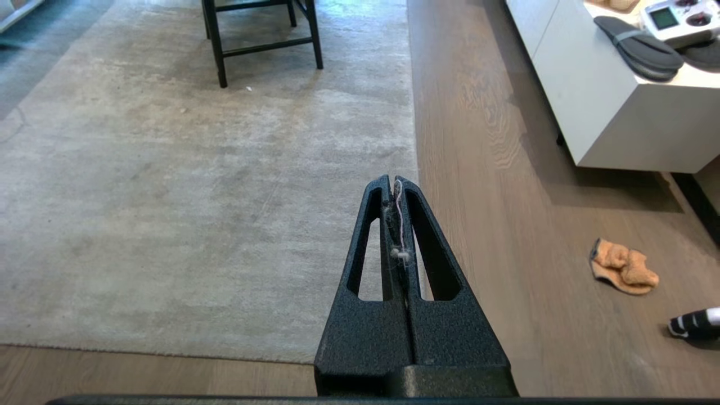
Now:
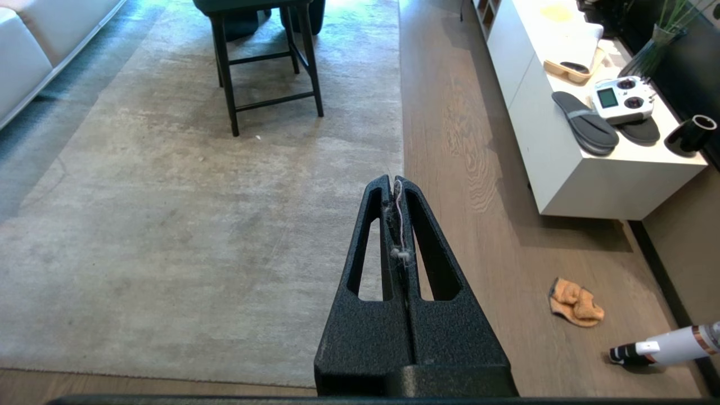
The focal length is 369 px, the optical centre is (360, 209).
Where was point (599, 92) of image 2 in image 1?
[652, 14]
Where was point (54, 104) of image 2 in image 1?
[18, 53]
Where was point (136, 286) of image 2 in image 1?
[99, 245]
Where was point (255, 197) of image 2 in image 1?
[243, 150]
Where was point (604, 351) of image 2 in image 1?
[662, 323]
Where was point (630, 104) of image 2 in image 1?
[694, 23]
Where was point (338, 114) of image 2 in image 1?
[339, 67]
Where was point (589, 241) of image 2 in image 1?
[631, 201]
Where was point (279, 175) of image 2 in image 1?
[272, 128]
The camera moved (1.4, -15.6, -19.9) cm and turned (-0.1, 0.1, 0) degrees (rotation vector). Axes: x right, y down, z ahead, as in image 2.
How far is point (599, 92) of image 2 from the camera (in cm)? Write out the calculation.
Match in image 1: (652, 14)
Lens distortion: small
Without the rotation = (652, 14) rotated by (0.1, -0.1, 0) degrees = (651, 13)
Disparity in y = 13 - 92 = -79 px
Pixels from centre = 13 - 209 = -196 px
Depth = (focal length * move down - pixels from centre * move ahead) / disparity = (369 * (-15.6) - (-196) * (-19.9)) / (-79) = (-5756.4 - 3900.4) / (-79) = -9656.8 / (-79) = 122.2 cm
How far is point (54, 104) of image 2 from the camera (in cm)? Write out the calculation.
Match in image 1: (18, 53)
Lens distortion: small
Without the rotation = (18, 53) rotated by (0.1, -0.1, 0) degrees = (17, 52)
Disparity in y = 52 - 104 = -52 px
Pixels from centre = 52 - 209 = -157 px
Depth = (focal length * move down - pixels from centre * move ahead) / disparity = (369 * (-15.6) - (-157) * (-19.9)) / (-52) = (-5756.4 - 3124.3) / (-52) = -8880.7 / (-52) = 170.8 cm
